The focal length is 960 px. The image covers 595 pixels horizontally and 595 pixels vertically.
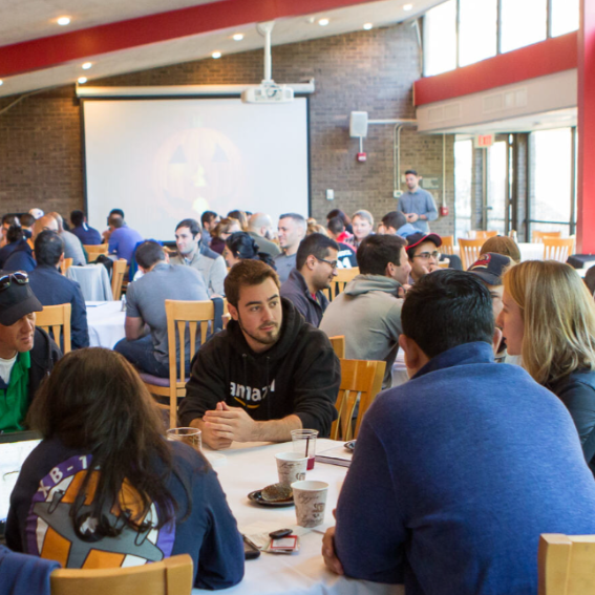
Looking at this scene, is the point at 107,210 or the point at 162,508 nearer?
the point at 162,508

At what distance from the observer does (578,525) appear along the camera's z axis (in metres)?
1.75

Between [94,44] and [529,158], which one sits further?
[529,158]

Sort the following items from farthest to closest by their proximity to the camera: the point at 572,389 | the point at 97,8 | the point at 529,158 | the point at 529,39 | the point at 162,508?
the point at 529,158 > the point at 529,39 > the point at 97,8 > the point at 572,389 > the point at 162,508

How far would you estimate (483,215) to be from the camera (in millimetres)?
17929

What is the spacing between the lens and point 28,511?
1642 millimetres

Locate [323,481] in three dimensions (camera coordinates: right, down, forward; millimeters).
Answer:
(62, 437, 2277)

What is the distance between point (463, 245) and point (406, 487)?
10.2m

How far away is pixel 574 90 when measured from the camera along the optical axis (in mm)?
12827

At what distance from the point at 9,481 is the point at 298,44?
627 inches

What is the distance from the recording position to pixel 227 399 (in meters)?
3.29

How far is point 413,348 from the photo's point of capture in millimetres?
1957

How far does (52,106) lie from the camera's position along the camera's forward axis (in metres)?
16.7

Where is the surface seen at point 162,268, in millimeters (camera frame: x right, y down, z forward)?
(-809, -175, 5703)

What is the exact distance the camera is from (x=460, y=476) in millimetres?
1690

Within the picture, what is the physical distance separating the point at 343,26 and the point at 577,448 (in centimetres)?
1552

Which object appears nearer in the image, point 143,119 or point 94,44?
point 94,44

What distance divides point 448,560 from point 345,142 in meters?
16.0

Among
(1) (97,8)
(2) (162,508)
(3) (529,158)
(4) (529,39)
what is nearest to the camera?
(2) (162,508)

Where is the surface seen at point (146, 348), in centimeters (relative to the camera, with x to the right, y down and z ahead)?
(-88, 30, 553)

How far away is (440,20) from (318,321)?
13255 mm

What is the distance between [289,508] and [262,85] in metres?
11.2

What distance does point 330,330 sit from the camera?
4.34 meters
